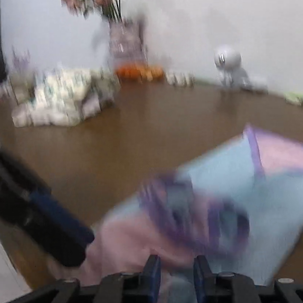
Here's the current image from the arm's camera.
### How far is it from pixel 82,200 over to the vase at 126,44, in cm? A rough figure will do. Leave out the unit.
90

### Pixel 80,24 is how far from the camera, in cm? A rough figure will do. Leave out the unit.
138

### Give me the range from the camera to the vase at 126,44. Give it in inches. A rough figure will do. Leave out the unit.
41

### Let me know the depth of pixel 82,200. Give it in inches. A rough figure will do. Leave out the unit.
11

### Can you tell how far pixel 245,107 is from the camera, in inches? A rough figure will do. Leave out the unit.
23

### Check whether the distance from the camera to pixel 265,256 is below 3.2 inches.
nope

